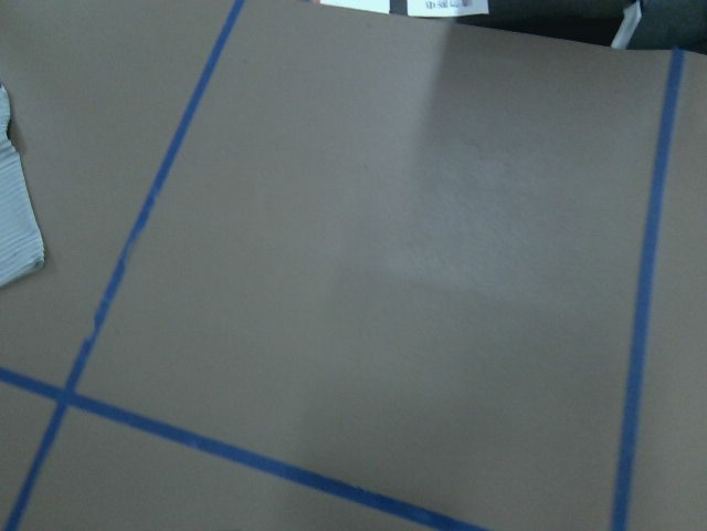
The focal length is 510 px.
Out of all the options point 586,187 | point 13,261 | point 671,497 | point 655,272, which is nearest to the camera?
point 671,497

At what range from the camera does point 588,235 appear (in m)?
0.388

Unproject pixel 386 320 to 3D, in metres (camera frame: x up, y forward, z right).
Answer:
(-0.042, 0.383, 0.023)

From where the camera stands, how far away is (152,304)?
0.408m

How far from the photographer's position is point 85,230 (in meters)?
0.439

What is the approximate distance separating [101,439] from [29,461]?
57 millimetres

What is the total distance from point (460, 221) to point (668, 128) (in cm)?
18.6

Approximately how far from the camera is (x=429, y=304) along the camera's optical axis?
38.4 cm

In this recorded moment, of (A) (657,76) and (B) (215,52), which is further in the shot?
(B) (215,52)

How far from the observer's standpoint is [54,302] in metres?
0.419

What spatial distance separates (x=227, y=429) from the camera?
1.213 feet

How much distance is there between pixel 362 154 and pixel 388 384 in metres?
0.192

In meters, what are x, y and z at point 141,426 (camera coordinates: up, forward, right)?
(-0.120, 0.378, -0.158)

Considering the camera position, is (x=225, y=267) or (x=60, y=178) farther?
(x=60, y=178)

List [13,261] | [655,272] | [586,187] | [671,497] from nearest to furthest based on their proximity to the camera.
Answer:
[671,497]
[655,272]
[586,187]
[13,261]

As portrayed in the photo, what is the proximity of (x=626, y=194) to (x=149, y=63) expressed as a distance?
0.442m

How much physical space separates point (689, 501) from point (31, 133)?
1.990ft

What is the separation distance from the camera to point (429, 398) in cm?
36.1

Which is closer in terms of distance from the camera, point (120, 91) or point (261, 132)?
point (261, 132)

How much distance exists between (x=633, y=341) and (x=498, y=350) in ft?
0.305

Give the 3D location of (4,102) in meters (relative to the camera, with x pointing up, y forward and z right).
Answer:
(0.157, 0.495, -0.341)

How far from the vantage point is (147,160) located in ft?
1.492

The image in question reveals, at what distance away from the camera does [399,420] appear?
0.358 m
